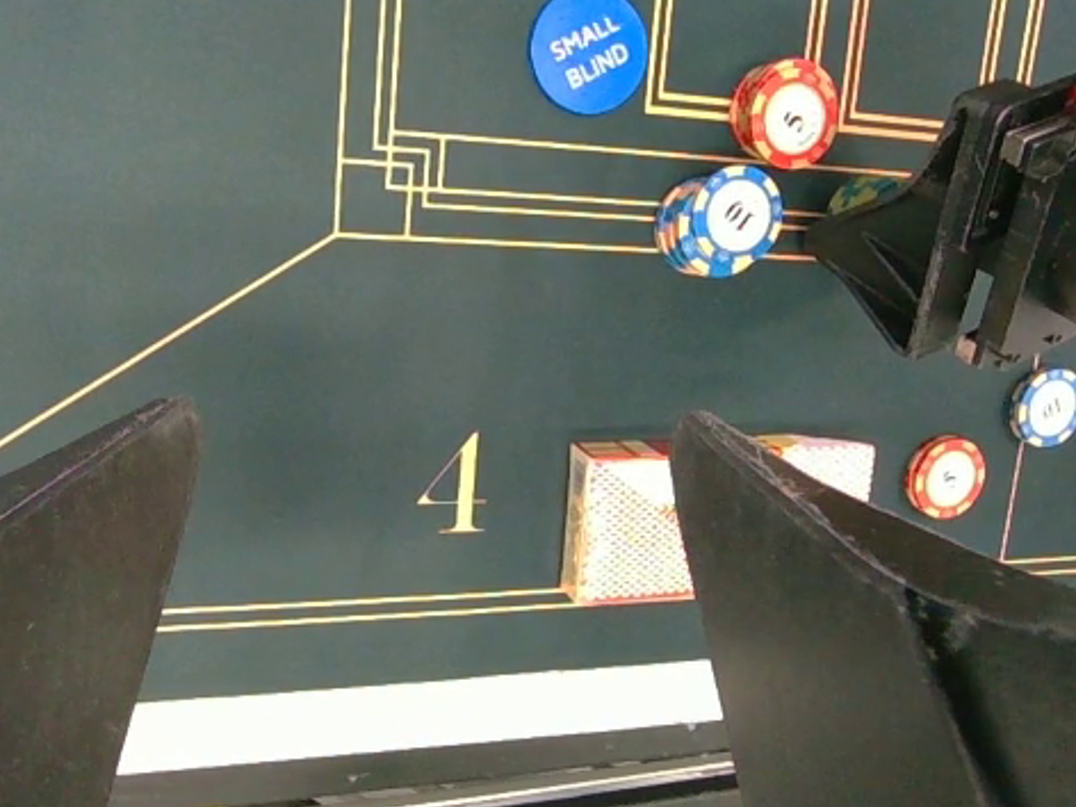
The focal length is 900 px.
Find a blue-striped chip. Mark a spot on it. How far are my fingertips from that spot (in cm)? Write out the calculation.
Where the fingertips would meet: at (430, 427), depth: about 14.9 cm
Blue-striped chip: at (1049, 400), depth: about 43.5 cm
Forward = object depth - fingertip depth = 43.5 - 14.9 = 28.6 cm
Right of the fingertips: about 29.4 cm
Down from the fingertips: about 2.0 cm
Straight-line distance = sqrt(forward^2 + right^2 + down^2) = sqrt(28.6^2 + 29.4^2 + 2.0^2) = 41.1 cm
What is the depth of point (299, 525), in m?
0.357
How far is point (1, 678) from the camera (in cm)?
8.9
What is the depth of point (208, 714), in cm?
36.3
